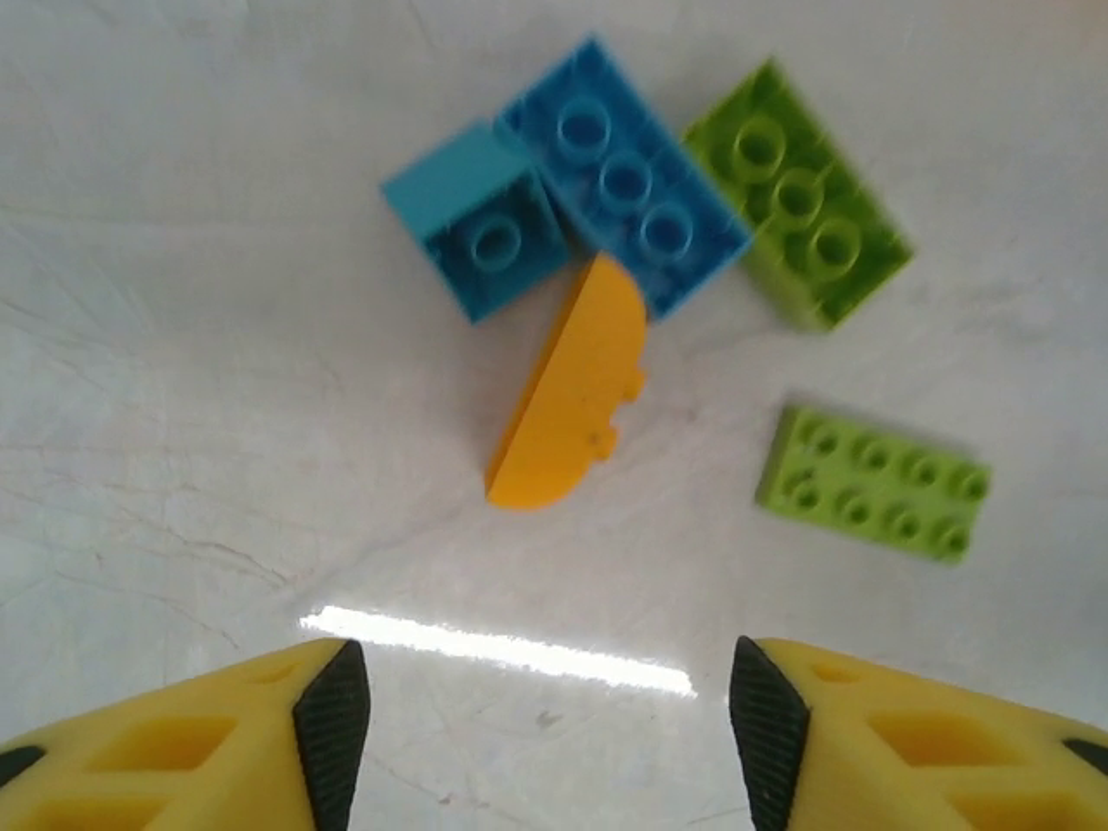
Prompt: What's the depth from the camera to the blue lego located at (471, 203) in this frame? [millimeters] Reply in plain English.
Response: The distance between the lens and the blue lego located at (471, 203) is 154 mm.

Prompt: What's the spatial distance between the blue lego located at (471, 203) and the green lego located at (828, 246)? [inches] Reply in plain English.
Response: The real-world distance between the blue lego located at (471, 203) and the green lego located at (828, 246) is approximately 3.7 in.

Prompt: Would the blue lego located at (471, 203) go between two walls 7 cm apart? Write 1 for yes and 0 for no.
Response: 1

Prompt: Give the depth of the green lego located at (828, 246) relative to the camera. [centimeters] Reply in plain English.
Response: The z-distance from the camera to the green lego located at (828, 246) is 17.6 cm.

